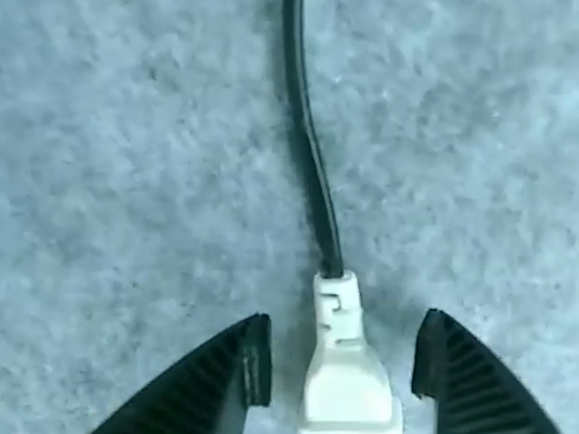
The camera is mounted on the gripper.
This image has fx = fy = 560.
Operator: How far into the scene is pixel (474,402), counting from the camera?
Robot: 0.092 meters
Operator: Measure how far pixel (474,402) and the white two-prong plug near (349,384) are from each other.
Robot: 0.036 meters
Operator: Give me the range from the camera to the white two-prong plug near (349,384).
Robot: 0.123 meters
